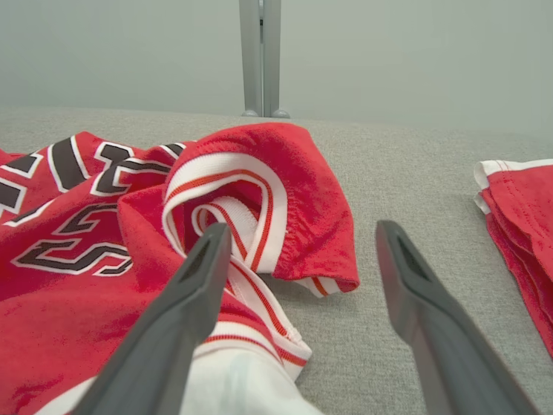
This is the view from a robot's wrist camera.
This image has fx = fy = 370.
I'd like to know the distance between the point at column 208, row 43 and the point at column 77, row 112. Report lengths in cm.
31.5 centimetres
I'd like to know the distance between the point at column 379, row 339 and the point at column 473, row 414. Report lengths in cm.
13.5 centimetres
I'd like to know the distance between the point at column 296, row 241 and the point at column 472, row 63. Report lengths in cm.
64.1 centimetres
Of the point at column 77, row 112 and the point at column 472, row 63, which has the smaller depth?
The point at column 77, row 112
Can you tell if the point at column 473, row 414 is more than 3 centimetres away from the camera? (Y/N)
Y
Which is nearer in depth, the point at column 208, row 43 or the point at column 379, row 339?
The point at column 379, row 339
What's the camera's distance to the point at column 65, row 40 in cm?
66.4 centimetres
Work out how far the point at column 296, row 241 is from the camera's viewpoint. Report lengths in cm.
19.7 centimetres
